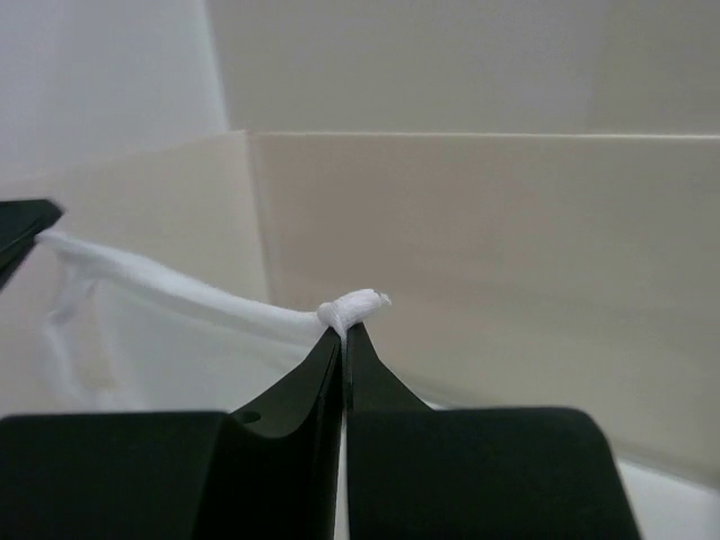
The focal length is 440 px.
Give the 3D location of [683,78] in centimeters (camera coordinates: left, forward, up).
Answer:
(-39.2, 53.3, 23.9)

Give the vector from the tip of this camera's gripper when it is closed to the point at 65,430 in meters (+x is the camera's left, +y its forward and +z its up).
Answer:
(0.018, -0.116, 0.007)

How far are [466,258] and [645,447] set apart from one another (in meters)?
0.451

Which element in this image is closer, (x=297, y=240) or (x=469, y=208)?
(x=469, y=208)

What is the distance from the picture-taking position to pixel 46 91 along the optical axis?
0.649m

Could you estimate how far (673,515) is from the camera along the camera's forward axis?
2.158 ft

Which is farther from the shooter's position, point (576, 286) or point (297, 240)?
point (297, 240)

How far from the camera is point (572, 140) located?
0.606 m

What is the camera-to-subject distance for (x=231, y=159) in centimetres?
93.7

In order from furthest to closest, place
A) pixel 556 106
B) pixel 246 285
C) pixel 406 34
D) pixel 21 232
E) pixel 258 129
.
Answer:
pixel 246 285 → pixel 258 129 → pixel 406 34 → pixel 556 106 → pixel 21 232

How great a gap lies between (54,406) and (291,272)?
0.526 metres

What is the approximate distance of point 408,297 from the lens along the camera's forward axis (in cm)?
89.1

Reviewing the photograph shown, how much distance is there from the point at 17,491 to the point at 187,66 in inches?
37.64

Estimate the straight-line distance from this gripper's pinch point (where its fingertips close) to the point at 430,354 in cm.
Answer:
80.9

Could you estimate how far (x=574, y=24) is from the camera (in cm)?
56.7

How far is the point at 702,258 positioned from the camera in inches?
23.16

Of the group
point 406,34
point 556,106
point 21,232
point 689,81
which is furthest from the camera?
point 406,34

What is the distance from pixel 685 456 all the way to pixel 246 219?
95.3cm

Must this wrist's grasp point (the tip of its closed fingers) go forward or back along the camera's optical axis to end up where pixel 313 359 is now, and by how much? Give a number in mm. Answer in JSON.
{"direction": "back", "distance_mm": 39}

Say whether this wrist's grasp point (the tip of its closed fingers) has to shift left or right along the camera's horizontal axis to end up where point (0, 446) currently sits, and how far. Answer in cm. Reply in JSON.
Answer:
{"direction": "left", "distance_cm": 2.3}

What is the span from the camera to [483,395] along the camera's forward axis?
0.903m

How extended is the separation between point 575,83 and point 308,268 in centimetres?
63.6

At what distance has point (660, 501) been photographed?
68.1 cm

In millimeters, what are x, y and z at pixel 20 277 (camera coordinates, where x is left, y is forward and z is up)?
(496, 636, -5)

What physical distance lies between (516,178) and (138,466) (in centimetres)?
70.5

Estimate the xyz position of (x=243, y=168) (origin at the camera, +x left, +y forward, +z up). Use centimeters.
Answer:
(26.1, 97.3, 23.3)
